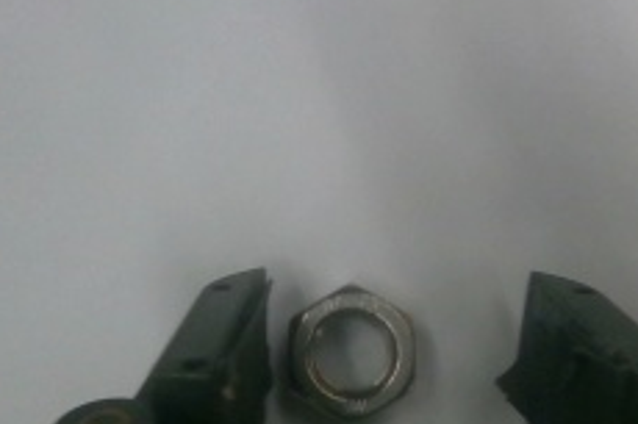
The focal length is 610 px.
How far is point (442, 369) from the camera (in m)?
0.11
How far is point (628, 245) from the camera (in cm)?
11.3
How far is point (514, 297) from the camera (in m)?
0.11
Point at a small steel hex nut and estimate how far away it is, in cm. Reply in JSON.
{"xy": [350, 403], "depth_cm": 10.9}
